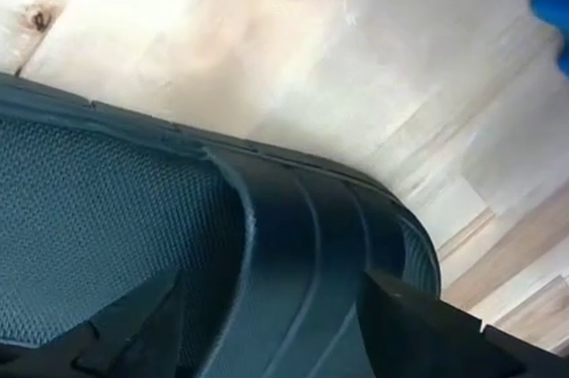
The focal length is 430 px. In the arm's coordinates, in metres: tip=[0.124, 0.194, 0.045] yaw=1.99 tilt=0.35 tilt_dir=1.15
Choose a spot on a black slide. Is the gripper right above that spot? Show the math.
Black slide: pixel (209, 250)
Spot straight below the gripper: (280, 289)
Offset right in the picture ≈ -0.013 m
Offset up in the picture ≈ -0.012 m (measured parallel to the ground, though from here the point appears above the landing spot)
Picture right, in the arm's axes = (cos(yaw), sin(yaw)) = (cos(1.99), sin(1.99)) = (-0.407, 0.913)
Picture up, in the arm's axes = (-sin(yaw), cos(yaw)) = (-0.913, -0.407)
Move = offset right × picture right + offset up × picture up = -0.013 × (-0.407, 0.913) + (-0.012) × (-0.913, -0.407) = (0.016, -0.007) m
Target = tip + move = (0.124, 0.194) + (0.016, -0.007) = (0.140, 0.187) m
Distance to move = √(0.016² + (-0.007)²) = 0.017 m
Lined up (within 0.02 m)? 0.017 < 0.02, so yes
